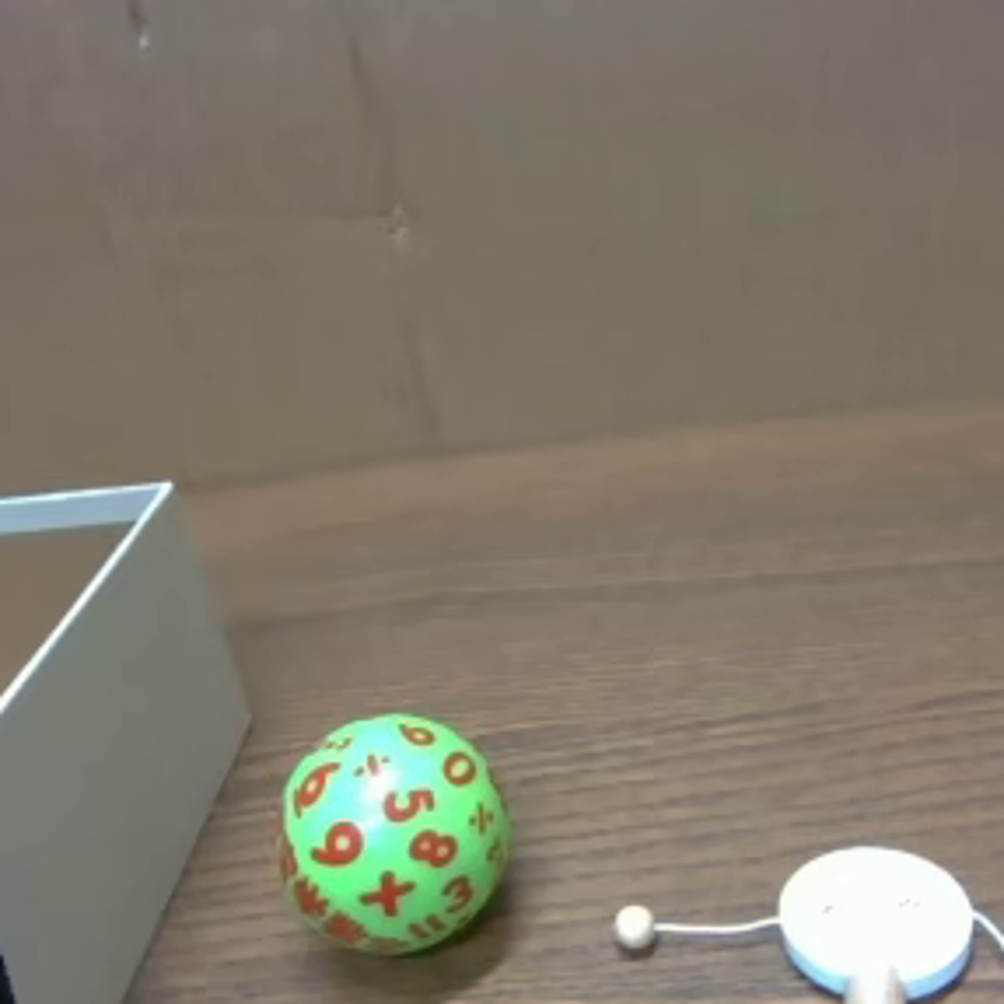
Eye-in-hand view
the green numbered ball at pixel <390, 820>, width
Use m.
0.063
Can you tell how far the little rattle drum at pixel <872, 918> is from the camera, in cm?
30.4
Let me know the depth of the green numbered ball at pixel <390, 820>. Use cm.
29.6
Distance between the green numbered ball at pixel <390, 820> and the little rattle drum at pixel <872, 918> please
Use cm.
13.2
